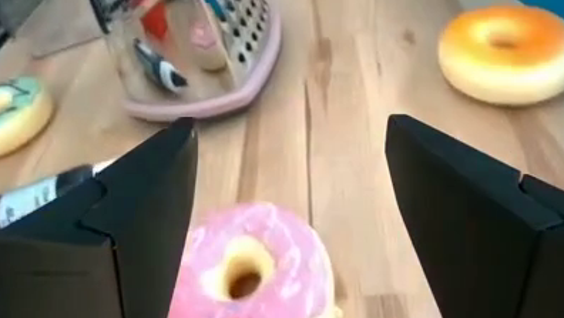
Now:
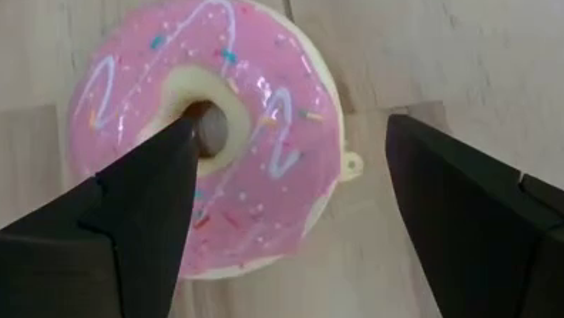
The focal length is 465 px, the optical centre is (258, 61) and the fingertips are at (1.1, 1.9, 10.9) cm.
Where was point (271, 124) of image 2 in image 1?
[286, 268]
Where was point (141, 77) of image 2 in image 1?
[216, 240]
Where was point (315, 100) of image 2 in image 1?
[315, 260]
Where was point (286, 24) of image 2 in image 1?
[307, 226]
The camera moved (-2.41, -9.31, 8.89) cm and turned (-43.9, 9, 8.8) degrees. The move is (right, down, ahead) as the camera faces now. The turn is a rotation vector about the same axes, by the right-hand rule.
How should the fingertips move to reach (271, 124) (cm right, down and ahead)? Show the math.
Match in image 1: (286, 268)
Lens distortion: small
Without the rotation = (286, 268) rotated by (43.9, -9, -8.8) degrees = (212, -107)
Shift in y = -107 - 124 = -231 px
Pixels from centre = -107 - 61 = -168 px
Depth = (focal length * move down - pixels from centre * move ahead) / shift = (465 * (-9.31) - (-168) * 8.89) / (-231) = (-4329.15 - (-1493.52)) / (-231) = -2835.63 / (-231) = 12.3 cm
Right of the camera = (x - centre x) * depth / focal length = (271 - 258) * 12.3 / 465 = 0.3 cm
Down from the camera = (y - centre y) * depth / focal length = (124 - 61) * 12.3 / 465 = 1.7 cm
Offset = (right, down, depth) - fingertips = (0.3, 1.7, 12.3) - (1.1, 1.9, 10.9) = (-0.8, -0.2, 1.4) cm
If I closed now, would that point be between the fingertips? maybe
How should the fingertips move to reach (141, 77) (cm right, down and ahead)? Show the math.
Match in image 1: (216, 240)
Lens distortion: small
Without the rotation = (216, 240) rotated by (43.9, -9, -8.8) degrees = (136, -123)
Shift in y = -123 - 77 = -200 px
Pixels from centre = -123 - 61 = -184 px
Depth = (focal length * move down - pixels from centre * move ahead) / shift = (465 * (-9.31) - (-184) * 8.89) / (-200) = (-4329.15 - (-1635.76)) / (-200) = -2693.39 / (-200) = 13.5 cm
Right of the camera = (x - centre x) * depth / focal length = (141 - 258) * 13.5 / 465 = -3.4 cm
Down from the camera = (y - centre y) * depth / focal length = (77 - 61) * 13.5 / 465 = 0.5 cm
Offset = (right, down, depth) - fingertips = (-3.4, 0.5, 13.5) - (1.1, 1.9, 10.9) = (-4.5, -1.4, 2.6) cm
If I closed now, would that point be between the fingertips? no
